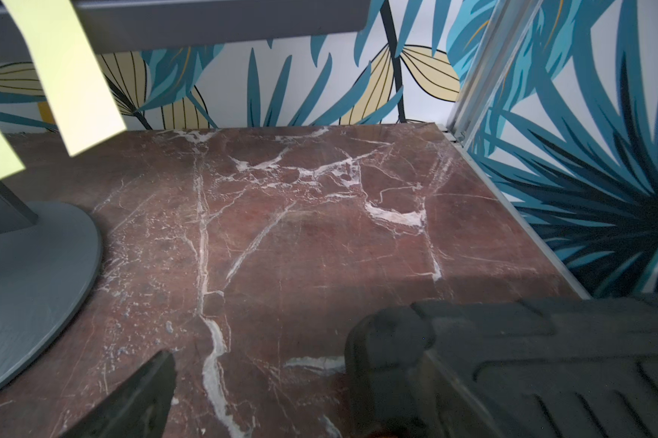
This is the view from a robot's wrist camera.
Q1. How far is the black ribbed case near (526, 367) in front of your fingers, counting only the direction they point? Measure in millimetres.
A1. 9 millimetres

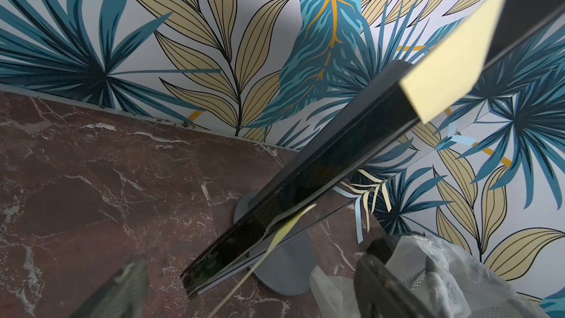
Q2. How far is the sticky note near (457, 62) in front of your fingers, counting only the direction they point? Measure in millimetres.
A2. 14 millimetres

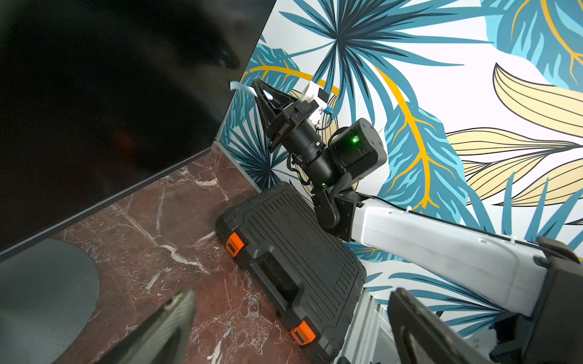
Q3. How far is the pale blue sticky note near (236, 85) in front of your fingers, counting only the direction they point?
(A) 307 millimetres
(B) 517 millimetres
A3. (A)

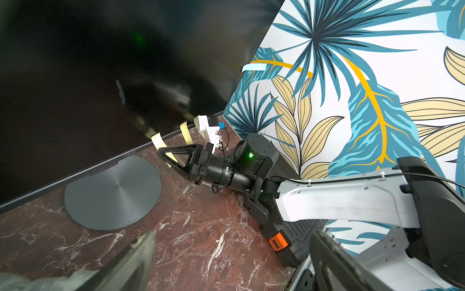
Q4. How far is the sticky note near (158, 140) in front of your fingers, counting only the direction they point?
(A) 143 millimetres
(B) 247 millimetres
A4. (B)

